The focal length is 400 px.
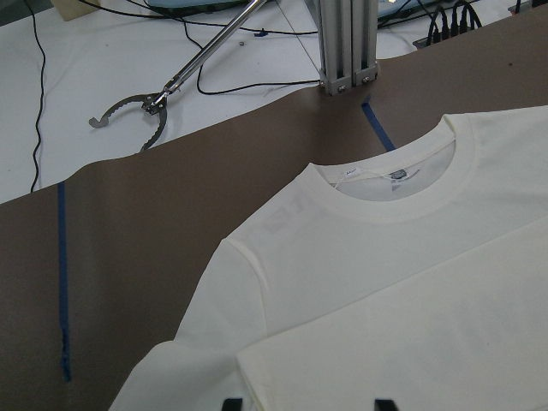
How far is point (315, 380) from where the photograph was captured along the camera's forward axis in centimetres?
34.1

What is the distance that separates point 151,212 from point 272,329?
20.3cm

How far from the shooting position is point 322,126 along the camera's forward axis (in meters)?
0.49

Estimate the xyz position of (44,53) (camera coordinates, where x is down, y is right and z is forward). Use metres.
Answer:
(-0.334, -0.510, 0.874)

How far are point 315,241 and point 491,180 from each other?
0.632 feet

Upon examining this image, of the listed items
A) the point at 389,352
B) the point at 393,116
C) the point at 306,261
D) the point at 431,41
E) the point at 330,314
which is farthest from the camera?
the point at 431,41

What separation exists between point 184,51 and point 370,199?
1.804 ft

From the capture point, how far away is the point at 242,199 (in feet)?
1.49

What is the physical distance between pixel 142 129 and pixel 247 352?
471 mm

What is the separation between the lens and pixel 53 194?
1.676ft

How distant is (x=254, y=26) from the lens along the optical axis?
0.79m

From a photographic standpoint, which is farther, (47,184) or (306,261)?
(47,184)

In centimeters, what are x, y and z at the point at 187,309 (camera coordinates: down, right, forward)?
(10.6, -8.7, 39.8)

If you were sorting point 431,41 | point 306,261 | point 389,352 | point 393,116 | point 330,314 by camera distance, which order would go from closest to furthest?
point 389,352
point 330,314
point 306,261
point 393,116
point 431,41

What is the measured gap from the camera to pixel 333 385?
0.34 metres

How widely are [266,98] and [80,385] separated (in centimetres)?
49.9

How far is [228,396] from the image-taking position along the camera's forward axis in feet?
1.14

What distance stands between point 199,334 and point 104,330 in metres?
0.10

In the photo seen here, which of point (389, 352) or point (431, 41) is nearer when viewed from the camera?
point (389, 352)

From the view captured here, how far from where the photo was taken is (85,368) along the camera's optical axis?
38.6cm

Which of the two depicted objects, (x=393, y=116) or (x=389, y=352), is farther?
(x=393, y=116)

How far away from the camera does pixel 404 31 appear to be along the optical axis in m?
0.70

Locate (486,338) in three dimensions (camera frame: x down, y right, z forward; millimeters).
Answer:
(114, 179, 334)
